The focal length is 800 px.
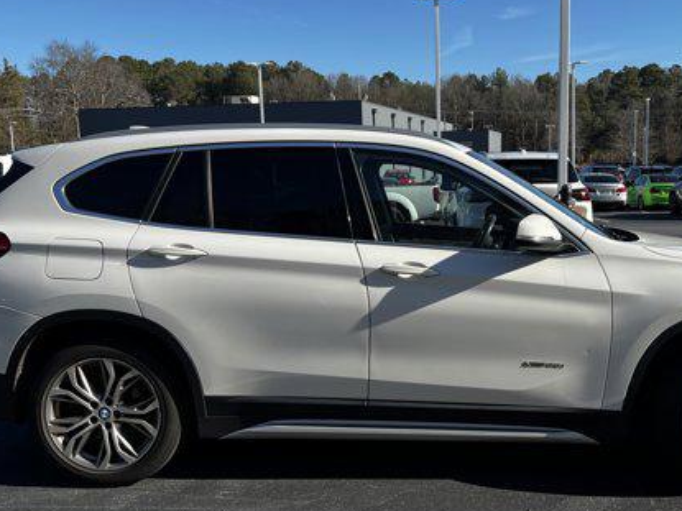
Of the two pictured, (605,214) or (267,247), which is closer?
(267,247)

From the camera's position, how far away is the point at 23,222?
13.4ft

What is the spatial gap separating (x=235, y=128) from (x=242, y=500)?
1.86 m

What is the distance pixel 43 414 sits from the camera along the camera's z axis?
13.5ft

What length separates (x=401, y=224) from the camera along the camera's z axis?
12.9ft

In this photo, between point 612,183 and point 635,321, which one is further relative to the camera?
point 612,183

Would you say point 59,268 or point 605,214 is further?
point 605,214

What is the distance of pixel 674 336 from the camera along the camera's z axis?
3642 mm

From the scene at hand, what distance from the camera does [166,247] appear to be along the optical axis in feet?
12.8

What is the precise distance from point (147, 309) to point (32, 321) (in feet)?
1.89

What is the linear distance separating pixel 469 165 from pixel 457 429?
130cm

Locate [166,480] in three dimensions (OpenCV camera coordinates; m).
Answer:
(-0.91, 1.19, 4.27)

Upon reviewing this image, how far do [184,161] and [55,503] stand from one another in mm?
1796

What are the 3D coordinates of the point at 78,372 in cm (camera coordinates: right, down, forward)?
(-130, 58, 409)

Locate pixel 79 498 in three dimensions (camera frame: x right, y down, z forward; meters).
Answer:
(-1.30, 1.21, 4.09)

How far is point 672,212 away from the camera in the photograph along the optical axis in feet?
86.7

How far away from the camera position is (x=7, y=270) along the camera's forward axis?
4.04 meters

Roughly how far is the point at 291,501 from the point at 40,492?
130cm

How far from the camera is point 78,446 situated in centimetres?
417

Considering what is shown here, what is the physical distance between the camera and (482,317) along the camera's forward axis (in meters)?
3.70

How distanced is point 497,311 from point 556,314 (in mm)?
280
